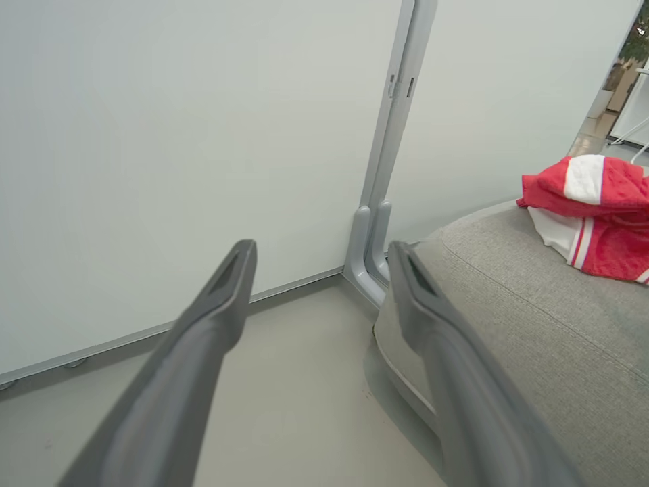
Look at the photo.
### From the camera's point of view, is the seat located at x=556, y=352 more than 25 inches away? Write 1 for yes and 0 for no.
0

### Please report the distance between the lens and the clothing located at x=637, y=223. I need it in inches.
15.1 inches

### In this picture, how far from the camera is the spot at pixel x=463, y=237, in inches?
17.3 inches

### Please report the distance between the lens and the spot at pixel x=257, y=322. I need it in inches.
24.9 inches

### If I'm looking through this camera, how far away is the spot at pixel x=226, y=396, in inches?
19.4 inches

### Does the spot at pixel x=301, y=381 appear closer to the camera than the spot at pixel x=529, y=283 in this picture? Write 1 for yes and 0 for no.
0

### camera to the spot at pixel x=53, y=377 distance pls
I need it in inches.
17.2 inches

